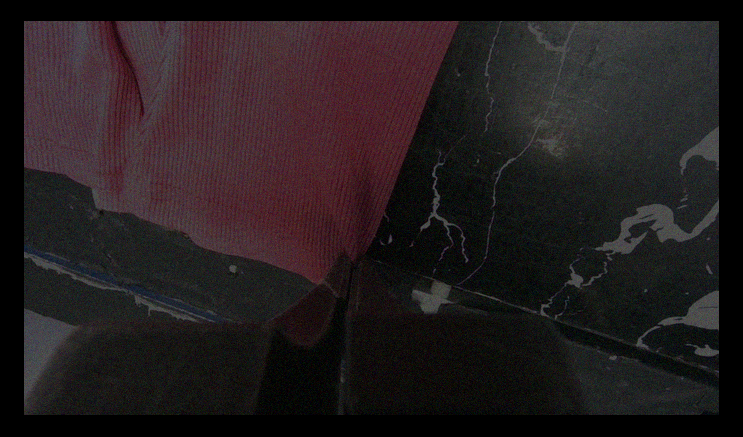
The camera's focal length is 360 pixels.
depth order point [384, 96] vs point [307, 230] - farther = point [307, 230]
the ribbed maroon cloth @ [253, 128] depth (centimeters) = 12.5
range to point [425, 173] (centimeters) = 12.6
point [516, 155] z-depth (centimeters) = 11.5
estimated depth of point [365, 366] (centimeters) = 3.1
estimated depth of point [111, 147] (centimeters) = 13.8
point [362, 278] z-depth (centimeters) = 11.3
